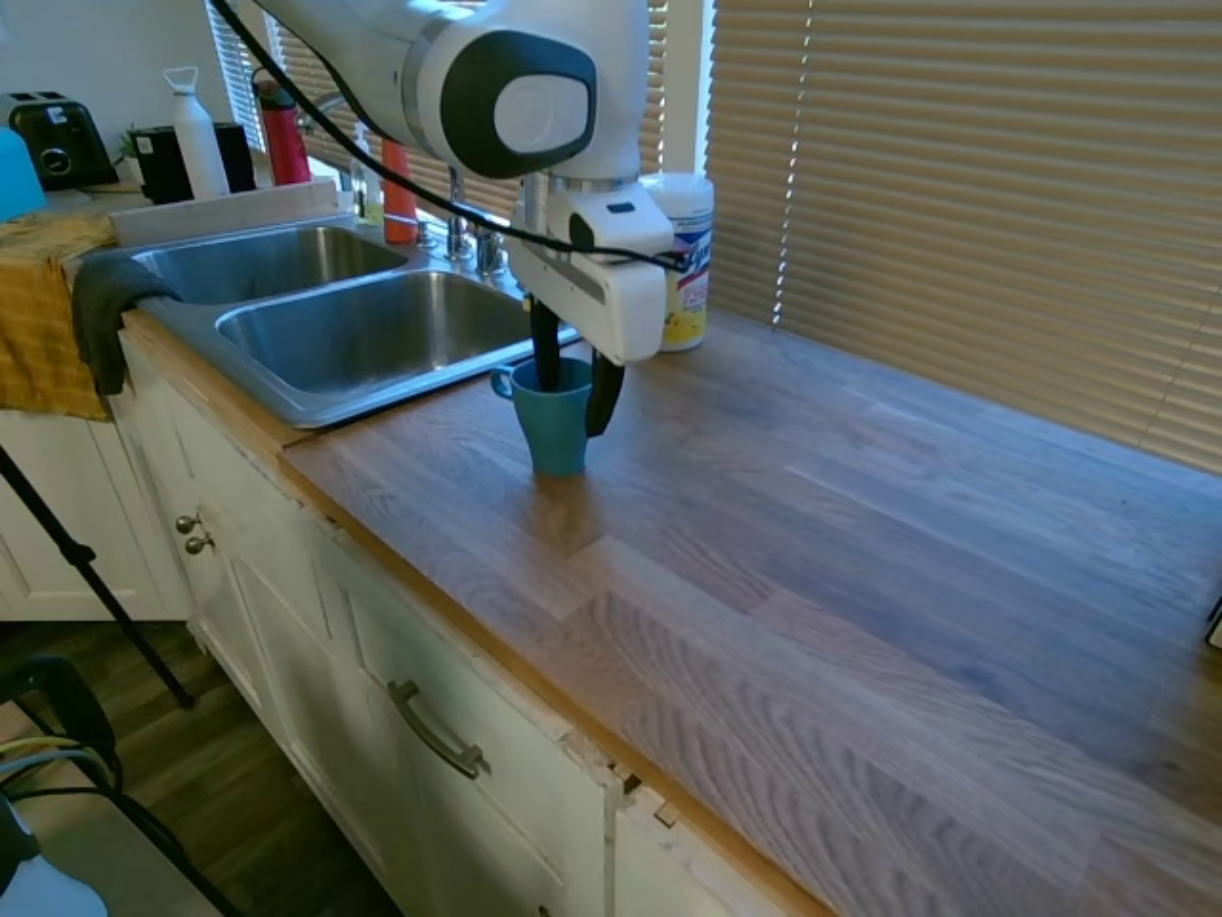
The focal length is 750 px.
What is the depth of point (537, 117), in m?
0.459
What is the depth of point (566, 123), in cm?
47.1
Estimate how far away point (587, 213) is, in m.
0.528
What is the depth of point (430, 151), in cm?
49.0
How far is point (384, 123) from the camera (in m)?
0.511
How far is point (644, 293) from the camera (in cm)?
53.8
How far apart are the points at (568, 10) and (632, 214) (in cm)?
13.2
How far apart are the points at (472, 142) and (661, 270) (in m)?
0.160
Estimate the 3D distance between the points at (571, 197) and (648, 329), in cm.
10.7
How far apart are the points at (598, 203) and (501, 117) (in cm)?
10.8
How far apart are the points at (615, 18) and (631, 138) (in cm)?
7.7
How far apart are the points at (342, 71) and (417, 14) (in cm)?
6.6
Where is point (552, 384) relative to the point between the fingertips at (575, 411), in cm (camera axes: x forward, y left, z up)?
2.1, 2.3, 2.7
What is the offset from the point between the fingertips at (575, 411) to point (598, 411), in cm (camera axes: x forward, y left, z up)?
-5.8, -2.2, -0.4
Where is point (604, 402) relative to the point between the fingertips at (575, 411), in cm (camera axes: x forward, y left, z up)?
-6.2, -2.7, 0.4
